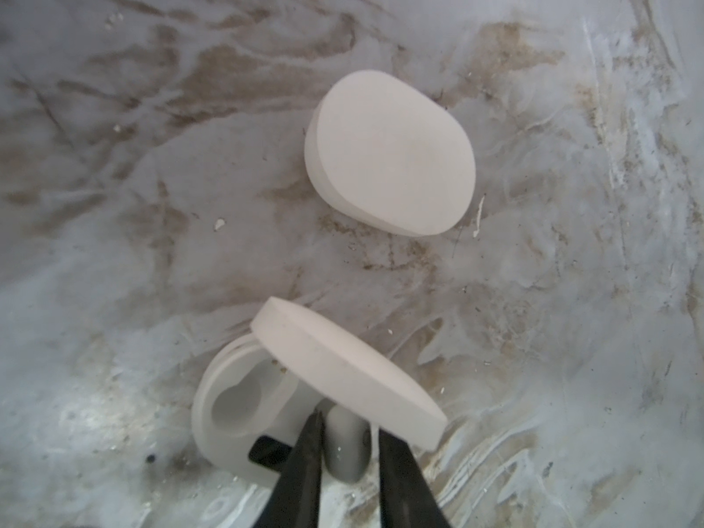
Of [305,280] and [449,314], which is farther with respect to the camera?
[449,314]

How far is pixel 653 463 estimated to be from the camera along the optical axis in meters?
0.217

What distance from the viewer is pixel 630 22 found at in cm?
16.9

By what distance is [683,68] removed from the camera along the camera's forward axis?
0.194 m

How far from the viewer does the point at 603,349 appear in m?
0.183

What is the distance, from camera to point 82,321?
86mm

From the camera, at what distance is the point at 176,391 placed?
0.096m

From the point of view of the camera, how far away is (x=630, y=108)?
0.176 meters

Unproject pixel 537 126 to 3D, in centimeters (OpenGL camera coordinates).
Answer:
(9.3, 6.4, -14.8)

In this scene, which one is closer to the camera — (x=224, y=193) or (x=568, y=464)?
(x=224, y=193)

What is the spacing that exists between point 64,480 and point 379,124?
0.136 m

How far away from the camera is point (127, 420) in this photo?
92 millimetres

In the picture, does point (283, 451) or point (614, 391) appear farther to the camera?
point (614, 391)

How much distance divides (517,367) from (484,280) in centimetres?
5.1

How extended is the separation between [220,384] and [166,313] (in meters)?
0.029

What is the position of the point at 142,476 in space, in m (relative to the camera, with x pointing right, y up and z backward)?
(-0.067, -0.063, -0.095)

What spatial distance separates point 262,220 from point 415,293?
0.069 meters
